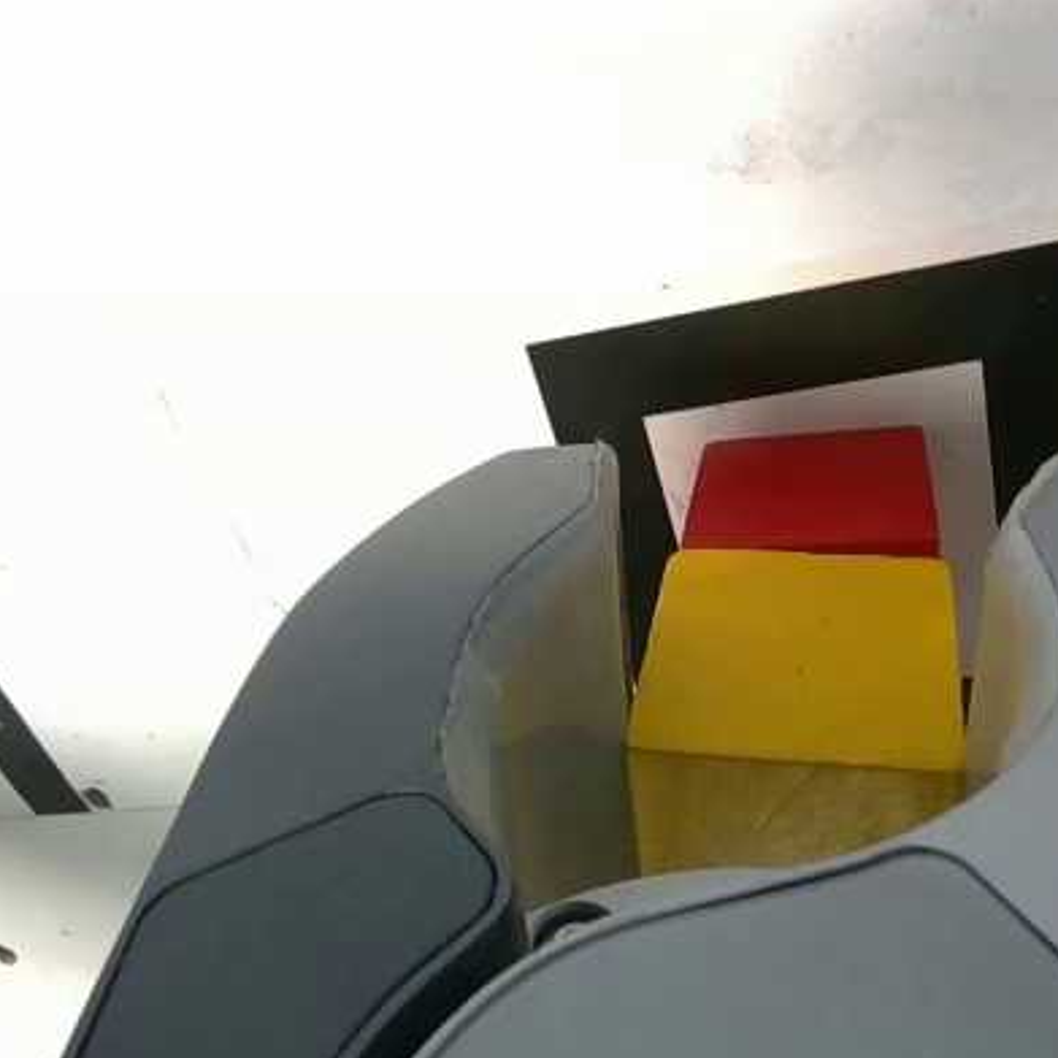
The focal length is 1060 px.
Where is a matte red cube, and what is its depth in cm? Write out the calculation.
Position in the image: (845, 491)
Edge pixels: (694, 492), (932, 492)
Span in pixels = 932 − 694 = 238 px
True span ≈ 4.0 cm
Depth = focal length × true span ÷ span in pixels = 1060 × 4.0 ÷ 238 = 17.8 cm
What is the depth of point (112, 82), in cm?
18.3
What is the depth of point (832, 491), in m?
0.175
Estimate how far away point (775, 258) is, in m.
0.180
